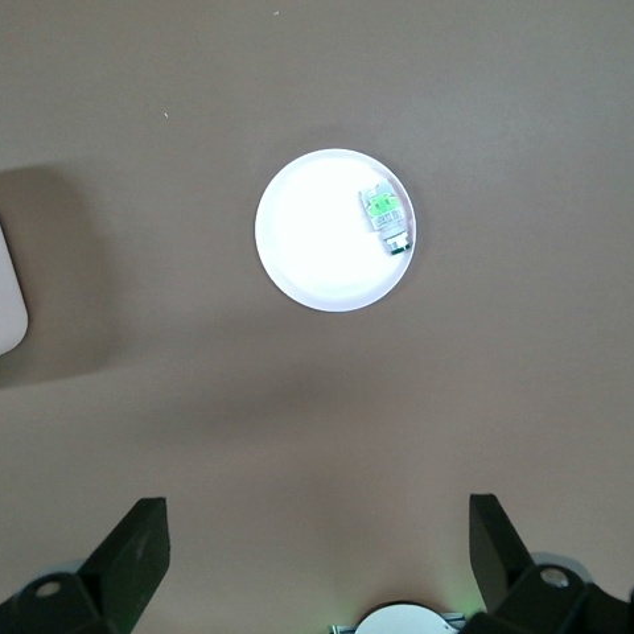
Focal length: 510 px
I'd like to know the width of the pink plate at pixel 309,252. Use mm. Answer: 184 mm or so.
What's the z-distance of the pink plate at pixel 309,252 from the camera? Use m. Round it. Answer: The camera is 0.60 m from the pink plate at pixel 309,252.
